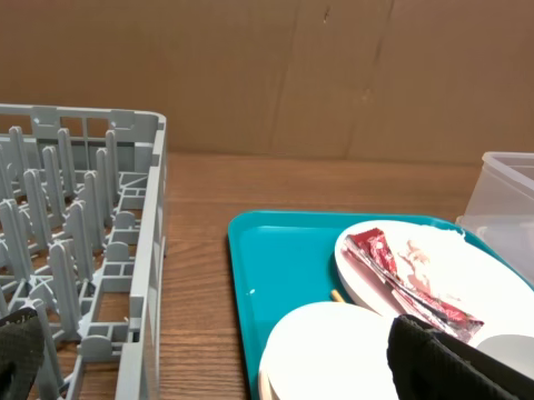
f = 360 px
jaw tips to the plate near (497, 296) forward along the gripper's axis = 20 cm
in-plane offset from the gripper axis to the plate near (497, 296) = right 28 cm; down 17 cm
